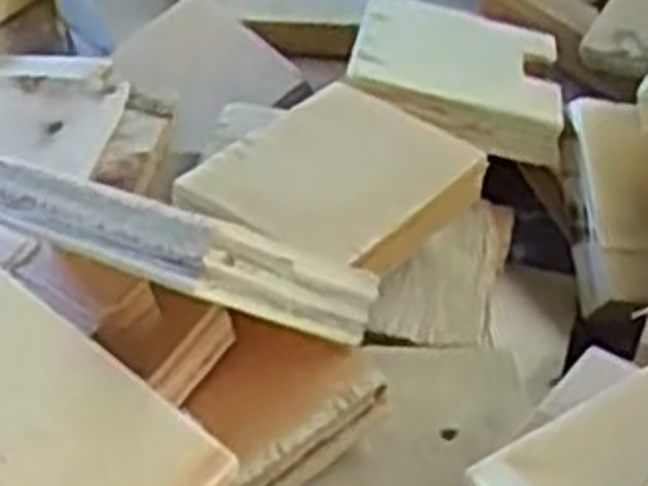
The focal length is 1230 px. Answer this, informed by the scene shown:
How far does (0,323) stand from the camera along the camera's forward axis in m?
0.31

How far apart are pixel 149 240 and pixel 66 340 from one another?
0.03m

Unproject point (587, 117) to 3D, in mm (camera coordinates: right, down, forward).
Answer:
(99, -47, 467)

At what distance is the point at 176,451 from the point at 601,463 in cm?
10.2

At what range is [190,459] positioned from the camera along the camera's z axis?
0.30m

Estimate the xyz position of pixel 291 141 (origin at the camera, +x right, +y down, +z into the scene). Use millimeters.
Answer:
(-12, -36, 432)

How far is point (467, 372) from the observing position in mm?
395

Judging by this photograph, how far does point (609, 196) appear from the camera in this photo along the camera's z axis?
1.493 ft

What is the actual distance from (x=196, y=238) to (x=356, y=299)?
73mm

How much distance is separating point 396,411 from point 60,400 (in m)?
0.11

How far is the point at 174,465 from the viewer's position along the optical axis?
294mm

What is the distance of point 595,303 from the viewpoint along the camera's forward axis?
452 mm

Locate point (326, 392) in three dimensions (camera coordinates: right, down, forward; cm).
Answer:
(0.1, 4.3, 35.7)

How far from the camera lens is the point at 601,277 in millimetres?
450

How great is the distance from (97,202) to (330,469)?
104 millimetres

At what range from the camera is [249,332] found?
374 mm

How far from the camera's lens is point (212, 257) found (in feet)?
1.00
